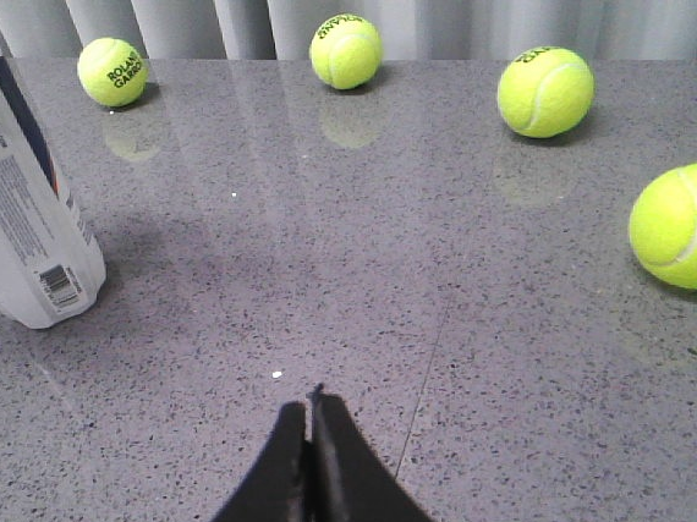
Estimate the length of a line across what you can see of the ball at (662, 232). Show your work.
Real size ≈ 5.6 cm
Endpoints: (662, 174), (662, 281)
Size in the image = 281 - 174 = 107 px
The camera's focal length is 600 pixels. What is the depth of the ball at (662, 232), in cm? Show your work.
Distance from the camera = focal length · real size / size in the image = 600 · 5.6 / 107 = 31.4 cm
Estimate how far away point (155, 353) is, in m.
0.350
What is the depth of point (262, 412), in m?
0.304
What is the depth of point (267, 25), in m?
0.680
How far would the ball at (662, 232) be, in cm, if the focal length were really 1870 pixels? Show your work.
Distance from the camera = focal length · real size / size in the image = 1870 · 5.6 / 107 = 97.9 cm
